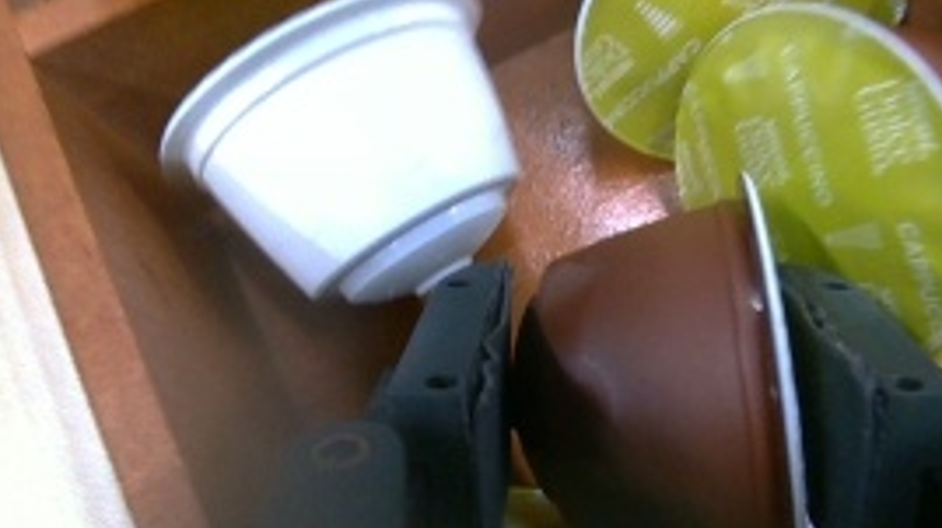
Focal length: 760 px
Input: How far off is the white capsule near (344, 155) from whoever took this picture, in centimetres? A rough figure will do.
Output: I'd say 10 cm.
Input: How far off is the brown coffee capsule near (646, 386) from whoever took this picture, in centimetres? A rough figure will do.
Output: I'd say 7 cm.
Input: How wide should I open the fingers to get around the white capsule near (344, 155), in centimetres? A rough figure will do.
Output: 5 cm, roughly.
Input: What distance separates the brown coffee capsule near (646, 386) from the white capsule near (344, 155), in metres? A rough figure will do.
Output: Close to 0.05 m.
